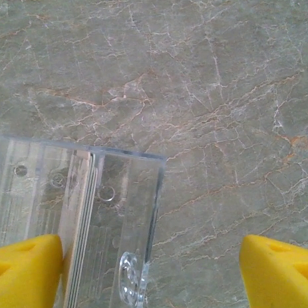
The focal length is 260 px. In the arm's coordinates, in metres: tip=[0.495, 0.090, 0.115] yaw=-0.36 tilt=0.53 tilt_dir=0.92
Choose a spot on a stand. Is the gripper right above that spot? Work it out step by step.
Stand: at (9, 192)
Spot straight below the gripper: (130, 205)
Offset right in the image ≈ -0.079 m
Offset up in the image ≈ 0.012 m
Image right, in the arm's axes = (cos(yaw), sin(yaw)) = (cos(-0.36), sin(-0.36)) = (0.936, -0.352)
Image up, in the arm's axes = (-sin(yaw), cos(yaw)) = (0.352, 0.936)
Move = offset right × image right + offset up × image up = -0.079 × (0.936, -0.352) + 0.012 × (0.352, 0.936) = (-0.070, 0.039) m
Goal = tip + move = (0.495, 0.090) + (-0.070, 0.039) = (0.425, 0.129) m
Length of the move = √((-0.070)² + 0.039²) = 0.080 m
Lined up (within 0.02 m)? 0.080 ≥ 0.02, so no
